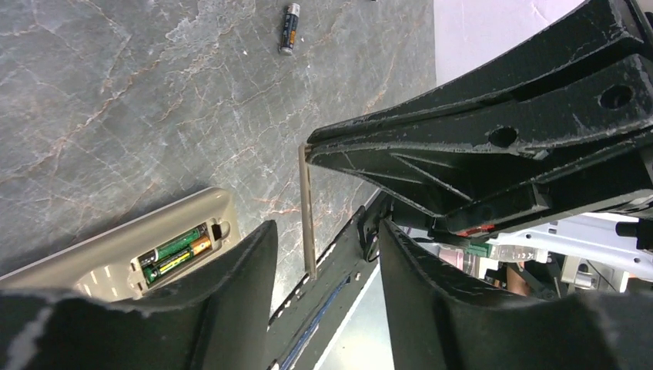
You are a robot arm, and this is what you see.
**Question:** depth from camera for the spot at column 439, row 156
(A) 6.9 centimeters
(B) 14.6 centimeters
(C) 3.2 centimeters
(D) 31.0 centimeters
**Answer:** B

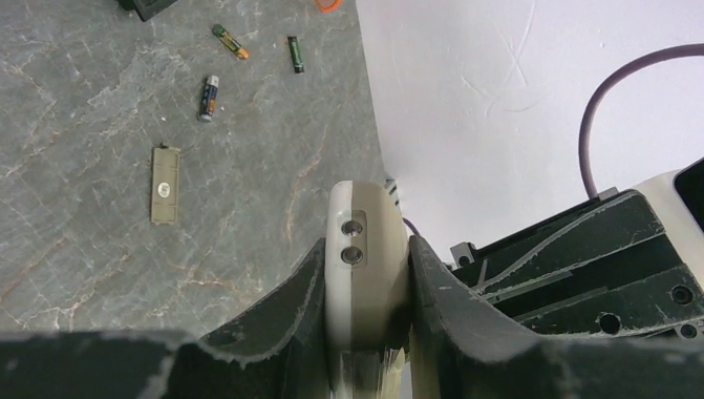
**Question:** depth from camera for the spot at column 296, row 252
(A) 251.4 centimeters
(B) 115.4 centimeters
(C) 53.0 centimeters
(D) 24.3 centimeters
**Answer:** C

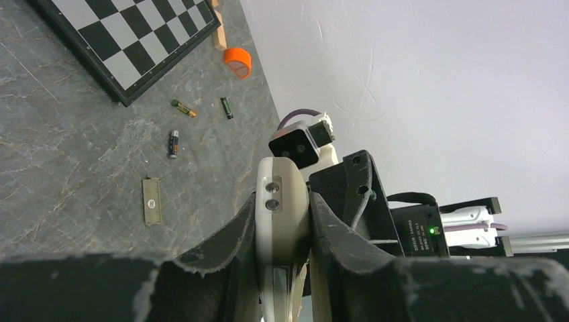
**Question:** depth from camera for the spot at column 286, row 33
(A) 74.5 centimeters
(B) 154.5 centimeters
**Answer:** A

